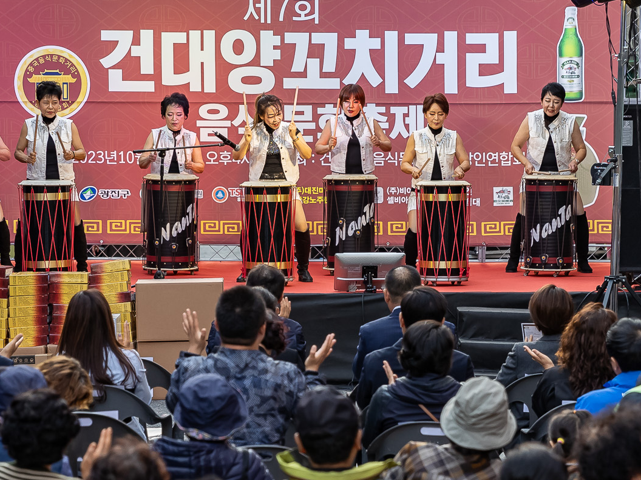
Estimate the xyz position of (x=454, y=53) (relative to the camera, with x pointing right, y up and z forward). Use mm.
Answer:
(1268, 1759, 14388)

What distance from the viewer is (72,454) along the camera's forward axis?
554 cm

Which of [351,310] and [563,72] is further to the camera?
[563,72]

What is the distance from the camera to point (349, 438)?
413 centimetres

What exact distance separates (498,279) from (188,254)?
258 cm

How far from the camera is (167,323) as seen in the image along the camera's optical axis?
33.6 feet

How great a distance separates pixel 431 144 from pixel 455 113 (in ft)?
5.99

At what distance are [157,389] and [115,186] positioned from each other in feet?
19.6

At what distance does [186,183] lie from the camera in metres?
12.4

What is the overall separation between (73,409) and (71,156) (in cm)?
719

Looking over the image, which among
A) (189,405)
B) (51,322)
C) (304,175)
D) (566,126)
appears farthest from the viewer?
(304,175)

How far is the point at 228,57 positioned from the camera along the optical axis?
14449 mm

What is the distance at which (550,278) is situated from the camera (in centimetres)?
1253

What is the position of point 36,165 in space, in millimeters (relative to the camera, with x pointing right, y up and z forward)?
(-2338, 612, 12486)

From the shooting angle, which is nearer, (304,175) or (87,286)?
(87,286)

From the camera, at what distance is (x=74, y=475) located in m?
5.20

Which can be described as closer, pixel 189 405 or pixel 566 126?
pixel 189 405

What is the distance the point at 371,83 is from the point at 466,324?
3734 mm

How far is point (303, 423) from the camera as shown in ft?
13.5

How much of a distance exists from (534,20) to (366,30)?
5.19 ft

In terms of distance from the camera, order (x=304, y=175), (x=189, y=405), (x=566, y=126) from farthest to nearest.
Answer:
(x=304, y=175) > (x=566, y=126) > (x=189, y=405)

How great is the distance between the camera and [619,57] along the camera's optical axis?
435 inches

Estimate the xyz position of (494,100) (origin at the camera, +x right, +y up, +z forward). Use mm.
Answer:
(1642, 1320, 14393)
